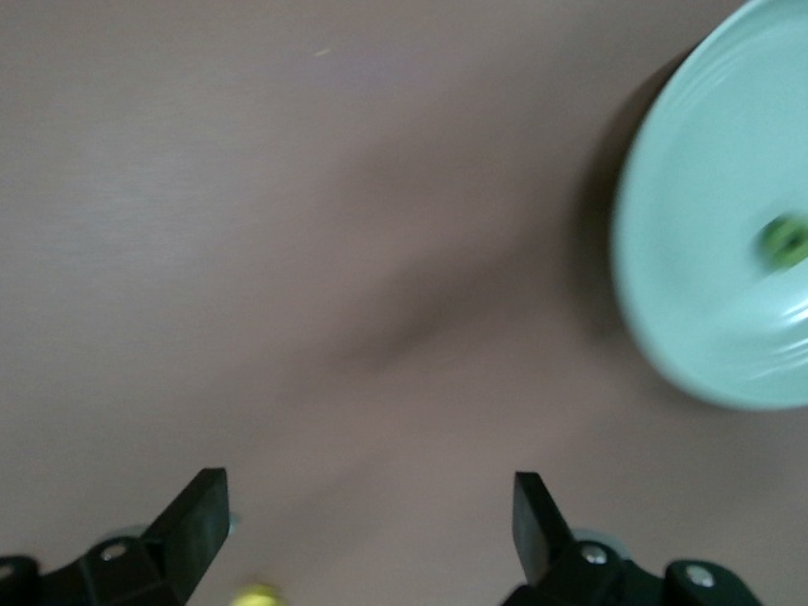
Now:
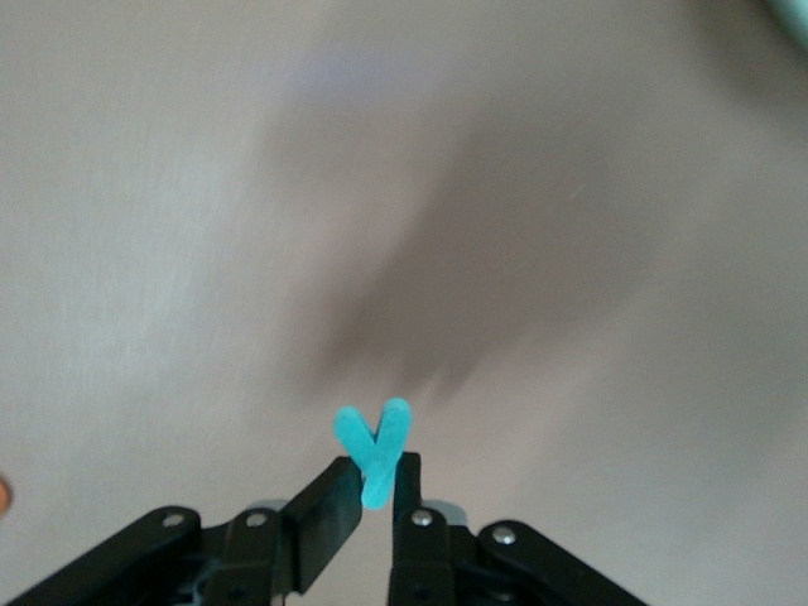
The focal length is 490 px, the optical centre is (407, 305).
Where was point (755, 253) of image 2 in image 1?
[569, 448]
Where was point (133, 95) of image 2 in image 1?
[140, 177]
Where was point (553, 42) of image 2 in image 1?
[464, 251]
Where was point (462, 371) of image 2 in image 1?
[316, 455]
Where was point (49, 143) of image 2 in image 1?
[65, 187]
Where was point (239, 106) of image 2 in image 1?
[215, 213]
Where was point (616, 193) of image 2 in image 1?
[476, 370]
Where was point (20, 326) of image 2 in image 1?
out of view
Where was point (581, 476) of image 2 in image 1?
[382, 564]
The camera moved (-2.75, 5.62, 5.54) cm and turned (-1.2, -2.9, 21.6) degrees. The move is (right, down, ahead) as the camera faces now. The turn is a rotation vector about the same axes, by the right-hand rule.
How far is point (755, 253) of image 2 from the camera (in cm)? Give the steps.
Same point in image 1: (569, 448)
Lens distortion: small
Without the rotation = (569, 448) rotated by (1.2, 2.9, -21.6) degrees = (636, 365)
Parallax in x = 636 - 755 = -119 px
Pixels from centre = 636 - 407 = 229 px
Depth = (focal length * move right - pixels from centre * move ahead) / parallax = (490 * (-2.75) - 229 * 5.54) / (-119) = (-1347.5 - 1268.66) / (-119) = -2616.16 / (-119) = 22.0 cm
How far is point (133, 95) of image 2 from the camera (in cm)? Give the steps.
Same point in image 1: (140, 177)
Lens distortion: small
Without the rotation = (140, 177) rotated by (1.2, 2.9, -21.6) degrees = (141, 270)
Parallax in y = 270 - 95 = 175 px
Pixels from centre = 270 - 305 = -35 px
Depth = (focal length * move down - pixels from centre * move ahead) / parallax = (490 * 5.62 - (-35) * 5.54) / 175 = (2753.8 - (-193.9)) / 175 = 2947.7 / 175 = 16.8 cm
